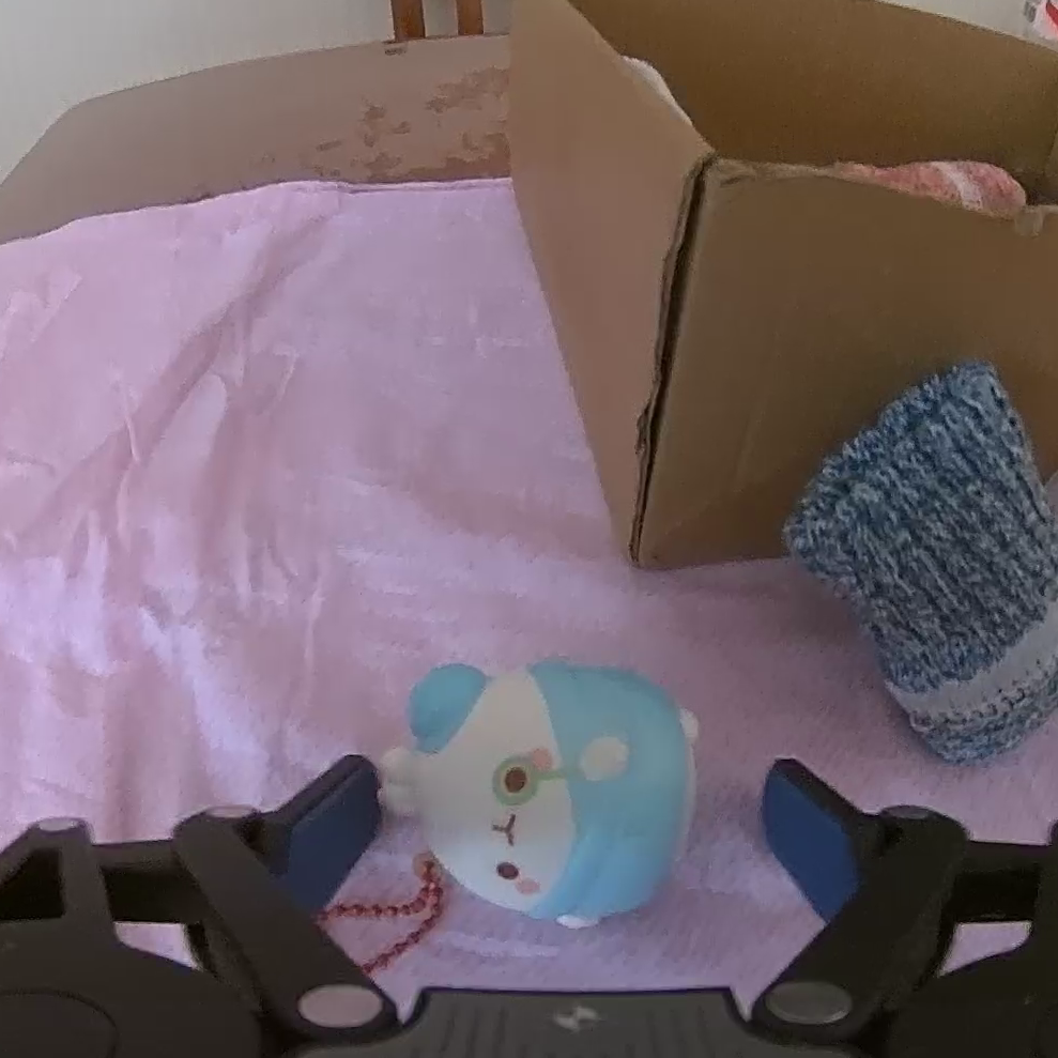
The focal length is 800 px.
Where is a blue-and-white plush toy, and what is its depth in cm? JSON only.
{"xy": [545, 791], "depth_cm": 11.6}
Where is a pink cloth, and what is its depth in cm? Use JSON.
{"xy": [155, 463], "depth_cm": 19.9}
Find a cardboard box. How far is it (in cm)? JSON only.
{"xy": [903, 291], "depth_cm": 13.0}
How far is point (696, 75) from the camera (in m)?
0.28
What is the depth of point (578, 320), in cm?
21.4
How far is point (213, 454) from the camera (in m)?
0.20
